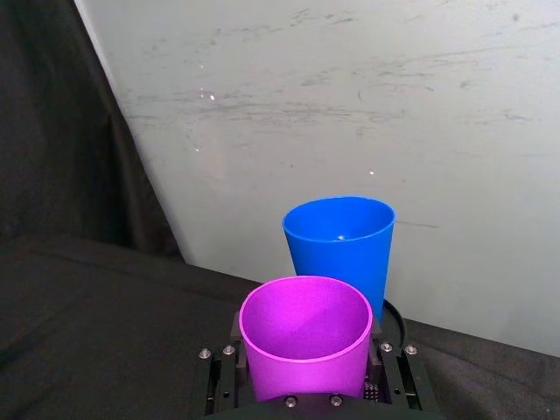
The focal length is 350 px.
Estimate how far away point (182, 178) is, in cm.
86.4
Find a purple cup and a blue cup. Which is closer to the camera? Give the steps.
Purple cup: at (304, 324), depth ≈ 15.2 cm
Blue cup: at (351, 248), depth ≈ 18.0 cm
Comparison: 15.2 < 18.0
Closer: purple cup
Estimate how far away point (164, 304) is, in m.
0.434
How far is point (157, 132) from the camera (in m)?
0.829
